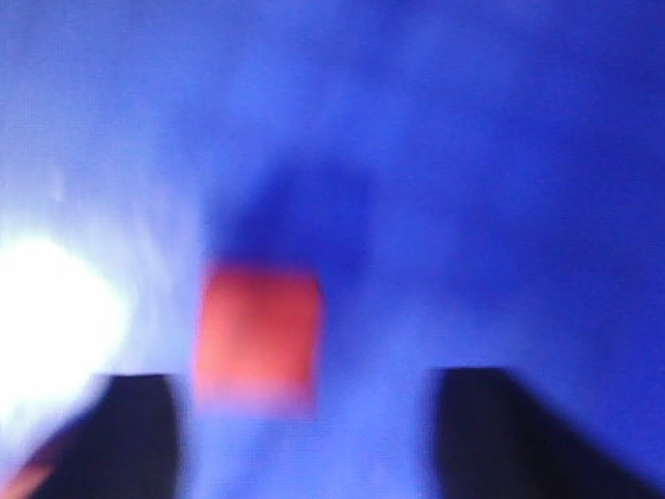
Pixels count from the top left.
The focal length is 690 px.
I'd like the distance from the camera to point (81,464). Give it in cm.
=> 8.5 cm
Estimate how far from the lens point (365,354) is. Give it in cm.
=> 25.1 cm
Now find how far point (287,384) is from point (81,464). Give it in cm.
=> 9.0 cm
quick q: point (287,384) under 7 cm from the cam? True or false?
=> false
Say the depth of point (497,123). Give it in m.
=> 0.249 m
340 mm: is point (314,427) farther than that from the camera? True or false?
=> false
